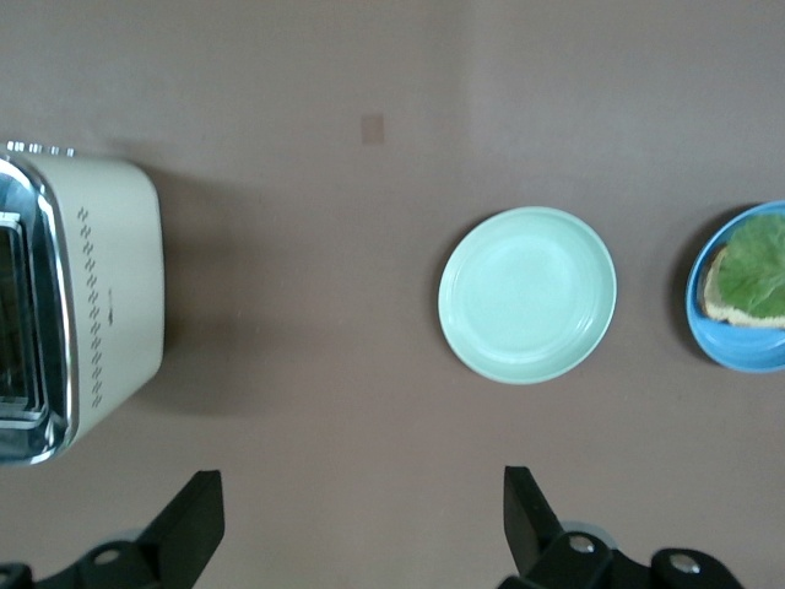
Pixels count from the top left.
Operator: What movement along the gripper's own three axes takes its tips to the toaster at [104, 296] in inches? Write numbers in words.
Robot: Nine inches left, two inches up and nine inches forward.
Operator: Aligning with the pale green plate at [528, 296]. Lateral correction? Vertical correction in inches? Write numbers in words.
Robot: Six inches right and one inch up.
